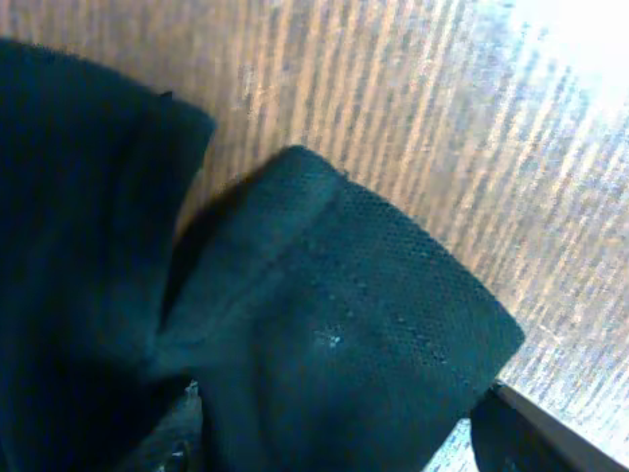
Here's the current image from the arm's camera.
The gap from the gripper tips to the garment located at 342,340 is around 1.9 centimeters.
